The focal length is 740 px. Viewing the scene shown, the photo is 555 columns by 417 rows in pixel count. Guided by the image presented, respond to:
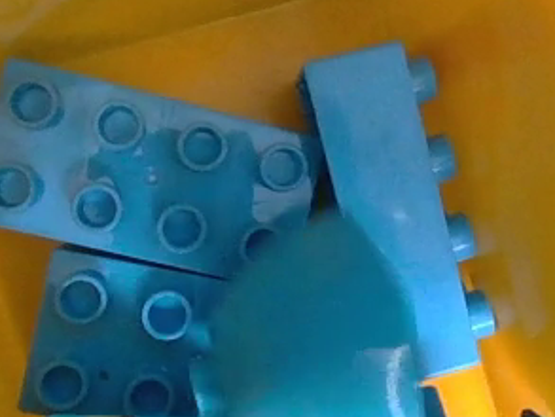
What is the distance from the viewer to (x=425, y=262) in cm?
13.6

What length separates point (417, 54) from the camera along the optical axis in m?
0.15

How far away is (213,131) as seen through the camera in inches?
5.29

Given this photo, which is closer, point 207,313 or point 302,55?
point 207,313

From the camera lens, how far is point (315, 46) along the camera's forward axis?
0.543 feet

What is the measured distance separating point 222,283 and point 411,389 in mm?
42

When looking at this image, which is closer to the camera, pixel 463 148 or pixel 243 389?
pixel 243 389

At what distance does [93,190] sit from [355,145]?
48 millimetres

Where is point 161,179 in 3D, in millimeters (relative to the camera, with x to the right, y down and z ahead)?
(-21, -5, 136)

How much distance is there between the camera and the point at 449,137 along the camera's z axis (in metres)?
0.15

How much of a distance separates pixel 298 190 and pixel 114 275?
3.7 cm

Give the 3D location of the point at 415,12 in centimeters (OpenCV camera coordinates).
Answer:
(2.8, -4.0, 14.7)

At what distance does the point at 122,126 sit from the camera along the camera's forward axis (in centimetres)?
13.6

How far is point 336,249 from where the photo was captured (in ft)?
0.42

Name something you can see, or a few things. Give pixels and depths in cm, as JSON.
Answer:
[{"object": "rounded blue brick", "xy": [322, 368], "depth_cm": 11.2}]

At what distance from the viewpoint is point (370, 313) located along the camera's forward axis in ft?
0.38

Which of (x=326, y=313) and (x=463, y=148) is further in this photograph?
(x=463, y=148)
